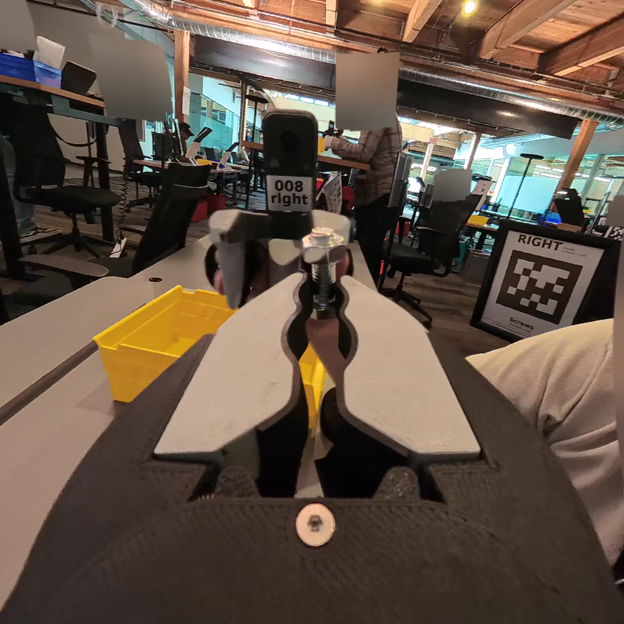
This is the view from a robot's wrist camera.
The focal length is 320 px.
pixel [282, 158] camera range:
263 millimetres
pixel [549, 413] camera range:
325 millimetres
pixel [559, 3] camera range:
3144 millimetres
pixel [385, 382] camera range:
79 millimetres
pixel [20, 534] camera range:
308 millimetres
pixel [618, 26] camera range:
3724 millimetres
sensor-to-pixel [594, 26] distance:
4008 millimetres
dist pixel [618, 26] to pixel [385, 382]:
6376 millimetres
